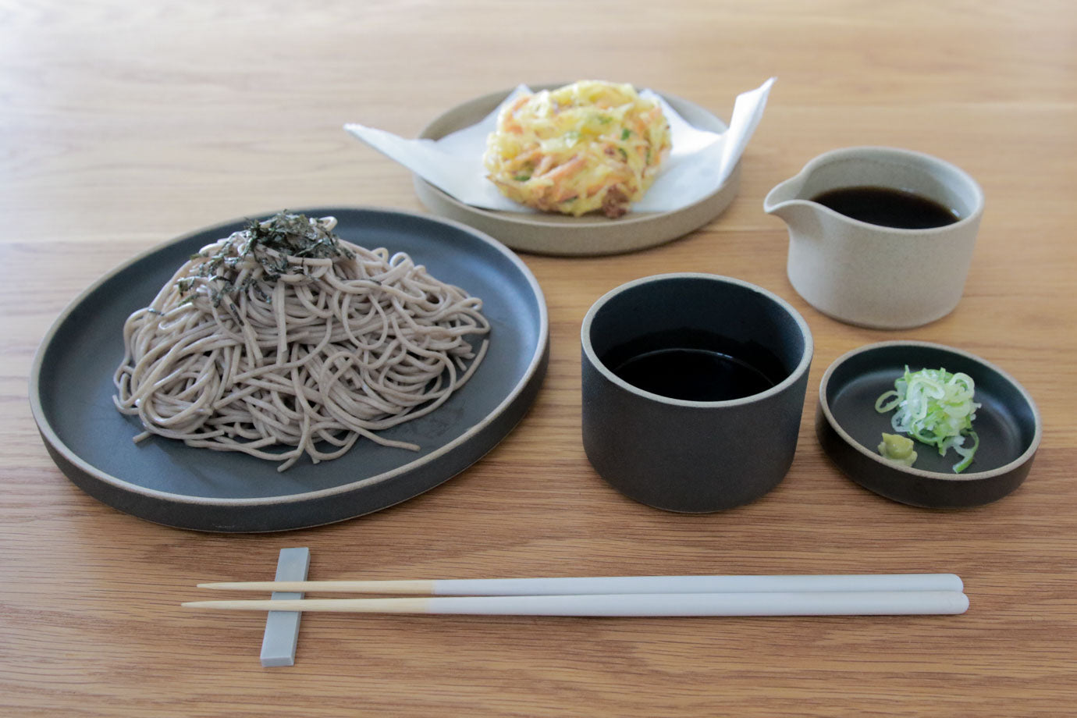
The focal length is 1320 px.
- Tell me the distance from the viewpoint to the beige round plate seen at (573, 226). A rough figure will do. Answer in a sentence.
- The distance from the camera to the beige round plate seen at (573, 226) comes out to 58 cm.
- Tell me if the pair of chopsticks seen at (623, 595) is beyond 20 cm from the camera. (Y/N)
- Y.
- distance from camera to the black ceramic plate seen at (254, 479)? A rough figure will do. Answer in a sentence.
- The range from the camera to the black ceramic plate seen at (254, 479) is 47 cm.
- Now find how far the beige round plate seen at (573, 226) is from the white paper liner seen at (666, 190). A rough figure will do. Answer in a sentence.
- The distance from the white paper liner seen at (666, 190) to the beige round plate seen at (573, 226) is 6 cm.
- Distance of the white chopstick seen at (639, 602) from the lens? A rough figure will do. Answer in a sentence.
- In this image, the depth of the white chopstick seen at (639, 602) is roughly 43 cm.
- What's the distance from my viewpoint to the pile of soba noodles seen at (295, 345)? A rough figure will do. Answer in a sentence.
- The distance from the camera to the pile of soba noodles seen at (295, 345) is 51 cm.
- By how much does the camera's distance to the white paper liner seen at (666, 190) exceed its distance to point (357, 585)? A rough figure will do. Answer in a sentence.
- The depth of the white paper liner seen at (666, 190) minus the depth of point (357, 585) comes out to 19 cm.
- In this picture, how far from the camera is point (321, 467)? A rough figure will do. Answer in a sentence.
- Relative to the camera, point (321, 467) sits at a depth of 48 cm.
